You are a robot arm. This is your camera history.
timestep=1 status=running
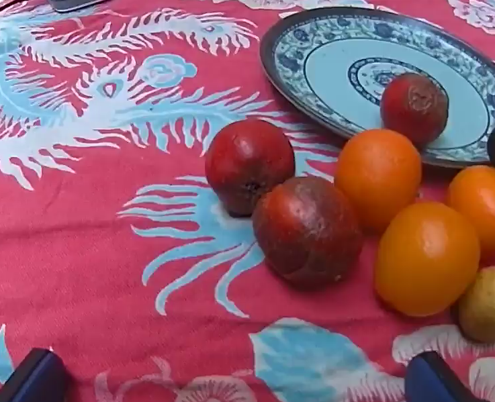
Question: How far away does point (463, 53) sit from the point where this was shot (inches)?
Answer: I'd say 8.9 inches.

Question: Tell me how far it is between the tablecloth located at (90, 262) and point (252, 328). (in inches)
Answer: About 2.3 inches apart.

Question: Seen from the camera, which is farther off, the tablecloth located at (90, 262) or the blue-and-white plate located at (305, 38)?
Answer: That's the blue-and-white plate.

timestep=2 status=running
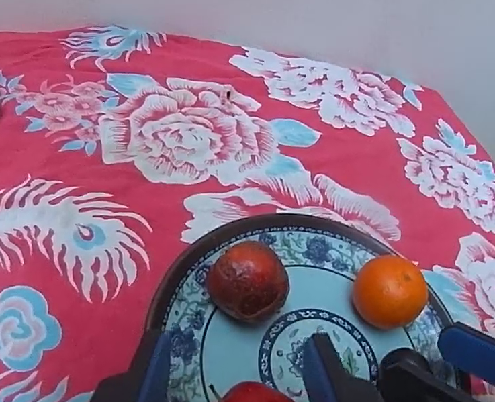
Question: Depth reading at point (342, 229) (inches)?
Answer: 8.1 inches, roughly.

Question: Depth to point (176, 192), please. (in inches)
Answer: That's 8.4 inches.

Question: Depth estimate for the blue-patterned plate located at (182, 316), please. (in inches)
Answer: Somewhere near 6.2 inches.

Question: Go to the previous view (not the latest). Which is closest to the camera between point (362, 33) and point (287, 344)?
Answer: Point (287, 344) is nearer the lens.

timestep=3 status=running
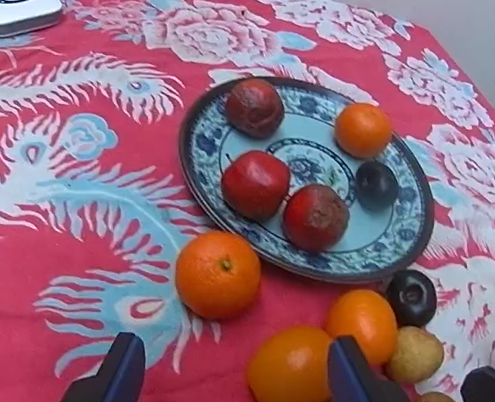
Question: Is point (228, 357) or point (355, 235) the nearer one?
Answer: Should be point (228, 357).

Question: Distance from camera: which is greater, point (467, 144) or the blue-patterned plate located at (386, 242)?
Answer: Point (467, 144) is farther.

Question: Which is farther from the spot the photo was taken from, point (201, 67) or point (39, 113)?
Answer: Point (201, 67) sits farther back.

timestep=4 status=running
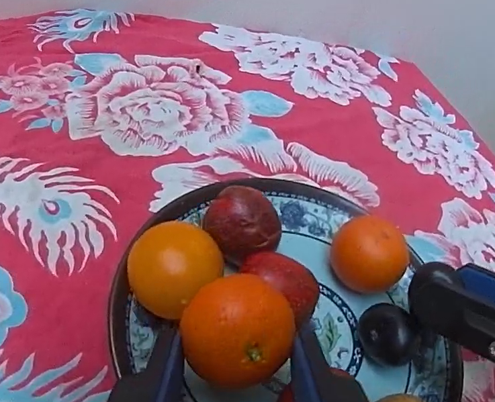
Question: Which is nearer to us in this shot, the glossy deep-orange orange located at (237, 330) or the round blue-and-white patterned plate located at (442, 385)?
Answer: The glossy deep-orange orange, it seems.

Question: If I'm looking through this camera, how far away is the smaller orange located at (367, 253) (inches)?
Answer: Its depth is about 6.4 inches.

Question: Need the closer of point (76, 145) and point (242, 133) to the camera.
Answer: Point (76, 145), I think.

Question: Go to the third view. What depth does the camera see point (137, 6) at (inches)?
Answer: I'd say 12.5 inches.

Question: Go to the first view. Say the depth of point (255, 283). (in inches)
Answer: Its depth is about 5.0 inches.

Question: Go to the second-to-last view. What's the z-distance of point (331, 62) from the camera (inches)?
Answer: 13.1 inches or so.

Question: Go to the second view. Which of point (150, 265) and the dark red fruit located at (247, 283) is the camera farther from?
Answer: Point (150, 265) is the farther one.

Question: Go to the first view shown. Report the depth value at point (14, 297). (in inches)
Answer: Approximately 4.8 inches.

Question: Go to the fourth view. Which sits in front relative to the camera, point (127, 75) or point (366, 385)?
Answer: Point (366, 385) is in front.

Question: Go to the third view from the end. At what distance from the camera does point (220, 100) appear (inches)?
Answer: Roughly 11.3 inches.

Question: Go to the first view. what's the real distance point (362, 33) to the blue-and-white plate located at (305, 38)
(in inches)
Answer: Looks like 1.7 inches.

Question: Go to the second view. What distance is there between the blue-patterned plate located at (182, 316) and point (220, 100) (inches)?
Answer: About 6.9 inches.

